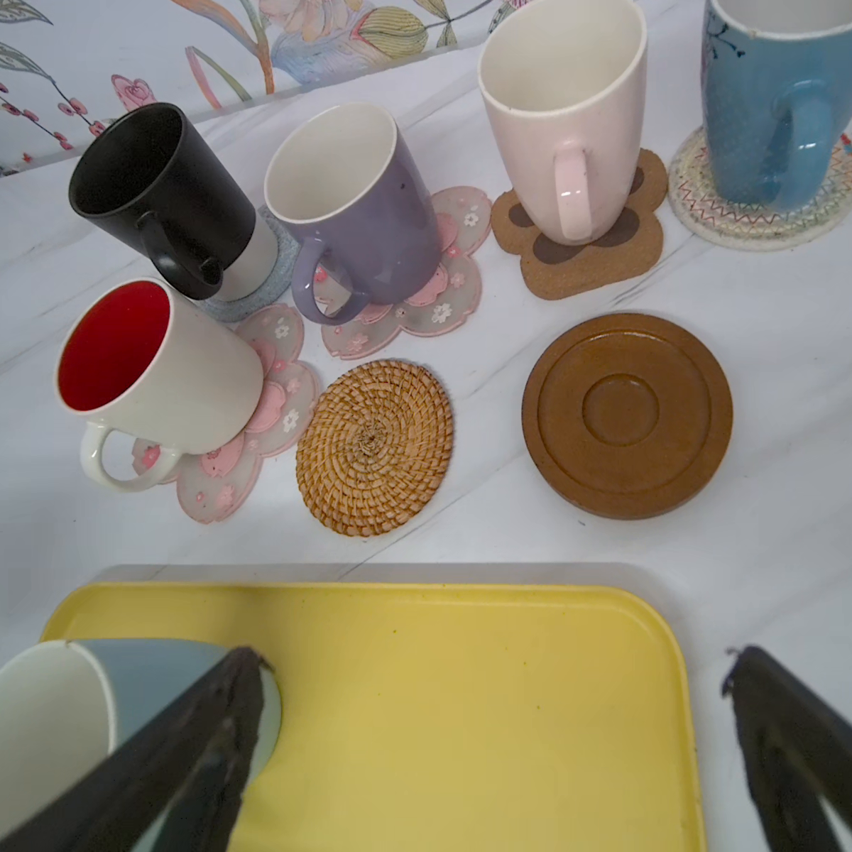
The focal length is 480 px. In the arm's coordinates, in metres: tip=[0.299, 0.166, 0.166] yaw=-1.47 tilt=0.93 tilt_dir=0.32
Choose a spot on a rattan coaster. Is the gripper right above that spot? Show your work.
Rattan coaster: at (373, 454)
Spot straight below the gripper: (575, 651)
Offset right in the image ≈ -0.116 m
Offset up in the image ≈ 0.103 m
Image right, in the arm's axes = (cos(yaw), sin(yaw)) = (cos(-1.47), sin(-1.47)) = (0.101, -0.995)
Image up, in the arm's axes = (-sin(yaw), cos(yaw)) = (0.995, 0.101)
Move = offset right × image right + offset up × image up = -0.116 × (0.101, -0.995) + 0.103 × (0.995, 0.101) = (0.091, 0.126) m
New position = tip + move = (0.299, 0.166) + (0.091, 0.126) = (0.390, 0.292) m
Distance to move = √(0.091² + 0.126²) = 0.155 m
Lined up (within 0.02 m)? 0.155 ≥ 0.02, so no
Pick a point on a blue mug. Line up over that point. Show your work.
Blue mug: at (794, 57)
Spot straight below the gripper: (575, 651)
Offset right in the image ≈ 0.117 m
Offset up in the image ≈ 0.206 m
Image right, in the arm's axes = (cos(yaw), sin(yaw)) = (cos(-1.47), sin(-1.47)) = (0.101, -0.995)
Image up, in the arm's axes = (-sin(yaw), cos(yaw)) = (0.995, 0.101)
Move = offset right × image right + offset up × image up = 0.117 × (0.101, -0.995) + 0.206 × (0.995, 0.101) = (0.217, -0.096) m
New position = tip + move = (0.299, 0.166) + (0.217, -0.096) = (0.516, 0.070) m
Distance to move = √(0.217² + (-0.096)²) = 0.237 m
Lined up before the move (within 0.02 m)? 0.237 ≥ 0.02, so no
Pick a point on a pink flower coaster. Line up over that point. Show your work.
Pink flower coaster: at (434, 312)
Spot straight below the gripper: (575, 651)
Offset right in the image ≈ -0.080 m
Offset up in the image ≈ 0.195 m
Image right, in the arm's axes = (cos(yaw), sin(yaw)) = (cos(-1.47), sin(-1.47)) = (0.101, -0.995)
Image up, in the arm's axes = (-sin(yaw), cos(yaw)) = (0.995, 0.101)
Move = offset right × image right + offset up × image up = -0.080 × (0.101, -0.995) + 0.195 × (0.995, 0.101) = (0.186, 0.099) m
New position = tip + move = (0.299, 0.166) + (0.186, 0.099) = (0.485, 0.265) m
Distance to move = √(0.186² + 0.099²) = 0.211 m
Lined up before the move (within 0.02 m)? 0.211 ≥ 0.02, so no
